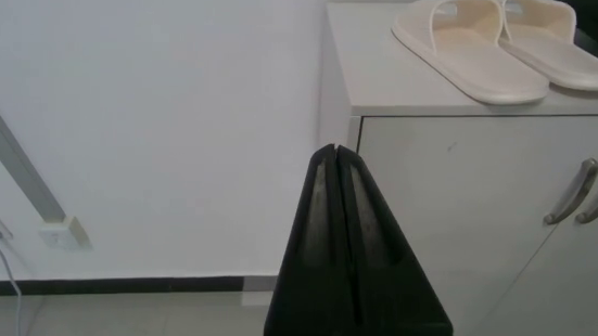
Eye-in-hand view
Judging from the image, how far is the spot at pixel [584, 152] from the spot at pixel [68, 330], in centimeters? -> 99.0 centimeters
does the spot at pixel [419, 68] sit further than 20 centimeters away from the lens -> Yes
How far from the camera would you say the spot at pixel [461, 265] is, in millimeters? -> 422 millimeters
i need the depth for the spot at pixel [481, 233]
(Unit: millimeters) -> 382 millimeters
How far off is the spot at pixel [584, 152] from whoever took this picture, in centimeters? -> 31.6 centimeters
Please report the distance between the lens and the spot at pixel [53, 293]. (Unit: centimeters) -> 83.5 centimeters
